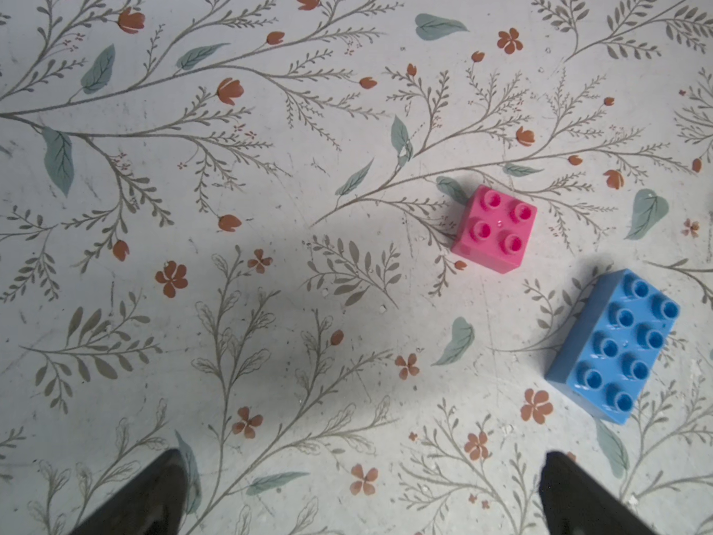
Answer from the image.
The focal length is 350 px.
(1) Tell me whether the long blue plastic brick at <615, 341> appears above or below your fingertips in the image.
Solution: above
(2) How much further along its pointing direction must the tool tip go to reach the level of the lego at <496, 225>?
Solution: 103 mm
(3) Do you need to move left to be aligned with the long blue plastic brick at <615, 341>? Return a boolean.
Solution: false
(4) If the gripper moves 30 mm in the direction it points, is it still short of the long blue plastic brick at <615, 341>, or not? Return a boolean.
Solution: true
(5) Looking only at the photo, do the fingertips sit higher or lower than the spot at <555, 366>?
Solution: lower
